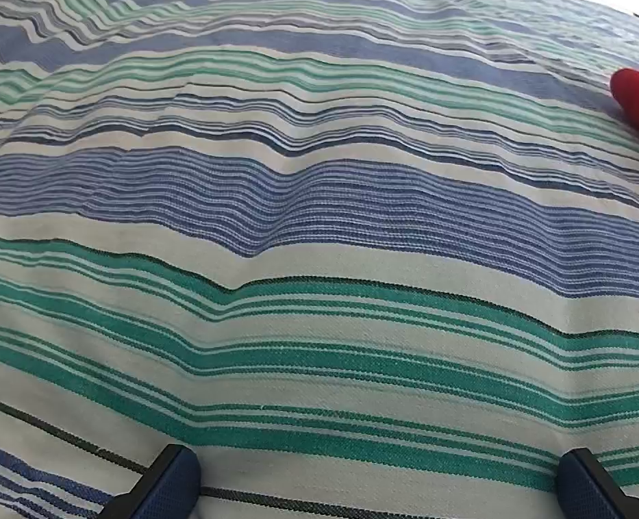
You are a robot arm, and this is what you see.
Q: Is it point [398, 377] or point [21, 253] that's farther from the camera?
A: Point [21, 253].
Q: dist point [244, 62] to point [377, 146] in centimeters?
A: 15.9 cm.
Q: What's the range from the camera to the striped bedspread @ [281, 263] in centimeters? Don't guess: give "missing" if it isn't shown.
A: 12.5 cm.
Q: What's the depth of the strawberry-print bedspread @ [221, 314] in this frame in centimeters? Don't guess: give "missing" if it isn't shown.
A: missing
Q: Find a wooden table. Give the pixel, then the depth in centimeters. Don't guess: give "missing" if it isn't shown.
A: missing
